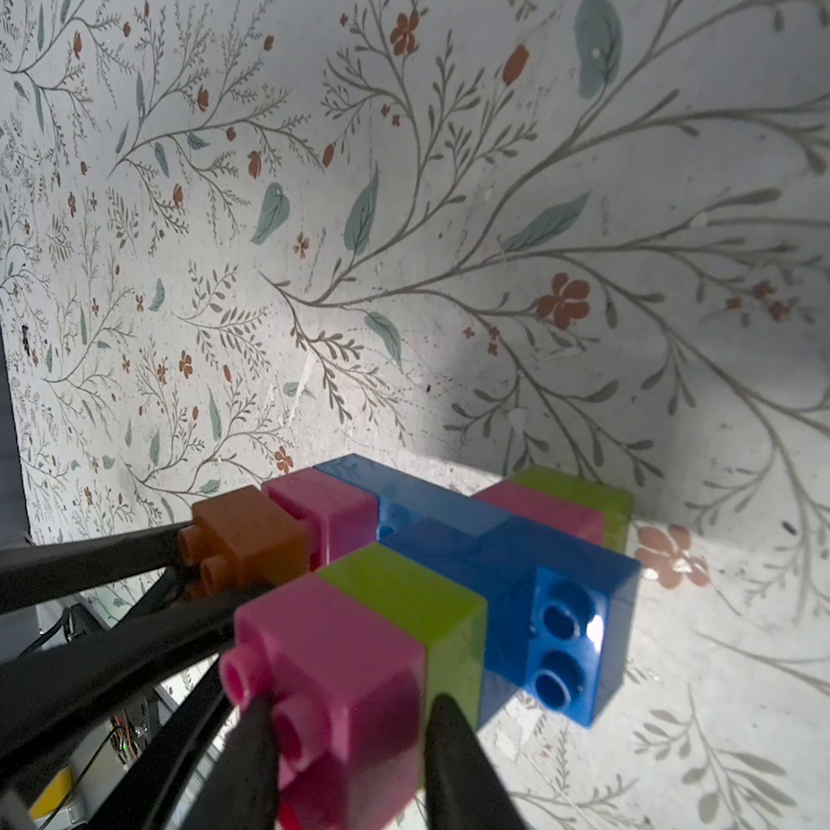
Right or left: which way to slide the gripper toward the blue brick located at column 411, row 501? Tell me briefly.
Right!
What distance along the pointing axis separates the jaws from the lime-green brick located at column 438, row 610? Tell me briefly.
Looks like 1.3 centimetres.
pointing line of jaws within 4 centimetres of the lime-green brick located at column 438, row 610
yes
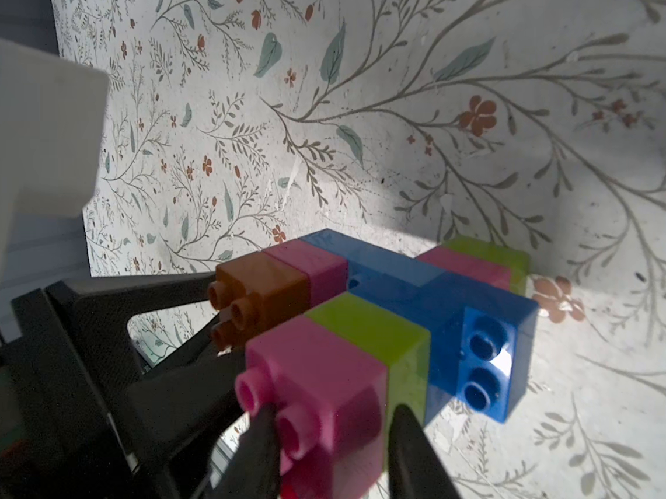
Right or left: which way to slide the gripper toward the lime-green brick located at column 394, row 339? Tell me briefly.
Right!
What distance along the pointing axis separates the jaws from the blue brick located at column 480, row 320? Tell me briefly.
Looks like 2.7 centimetres.
